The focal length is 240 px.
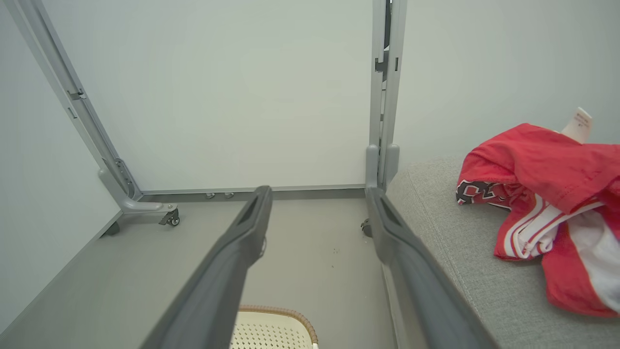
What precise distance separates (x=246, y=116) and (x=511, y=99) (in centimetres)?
81.1

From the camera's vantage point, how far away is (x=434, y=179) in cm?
41.8

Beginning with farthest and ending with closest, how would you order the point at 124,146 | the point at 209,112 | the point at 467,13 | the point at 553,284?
the point at 124,146, the point at 209,112, the point at 467,13, the point at 553,284

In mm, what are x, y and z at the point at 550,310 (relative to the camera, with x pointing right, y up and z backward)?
(225, -127, -209)

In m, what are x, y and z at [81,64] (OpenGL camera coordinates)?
(-0.742, 0.358, -0.735)

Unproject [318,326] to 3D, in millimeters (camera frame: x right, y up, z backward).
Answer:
(22, -358, -553)

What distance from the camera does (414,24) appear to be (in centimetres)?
61.2

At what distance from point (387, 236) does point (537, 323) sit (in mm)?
250

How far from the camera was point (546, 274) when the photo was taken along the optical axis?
0.217 m

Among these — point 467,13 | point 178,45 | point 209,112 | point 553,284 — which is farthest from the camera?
point 209,112

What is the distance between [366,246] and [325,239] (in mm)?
131

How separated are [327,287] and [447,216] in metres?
0.407

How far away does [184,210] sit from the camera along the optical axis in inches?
39.02

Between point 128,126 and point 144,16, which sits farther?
point 128,126

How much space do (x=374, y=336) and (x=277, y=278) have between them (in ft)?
0.944

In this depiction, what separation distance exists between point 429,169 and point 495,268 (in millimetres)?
222

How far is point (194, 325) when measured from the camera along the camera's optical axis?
0.181ft

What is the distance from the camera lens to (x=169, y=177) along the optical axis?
3.108 ft

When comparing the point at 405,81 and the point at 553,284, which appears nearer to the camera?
the point at 553,284

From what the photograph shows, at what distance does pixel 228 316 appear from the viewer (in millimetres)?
66

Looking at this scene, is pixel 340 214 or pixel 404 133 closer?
pixel 404 133

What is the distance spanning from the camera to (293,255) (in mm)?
733

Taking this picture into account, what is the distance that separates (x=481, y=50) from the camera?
625mm
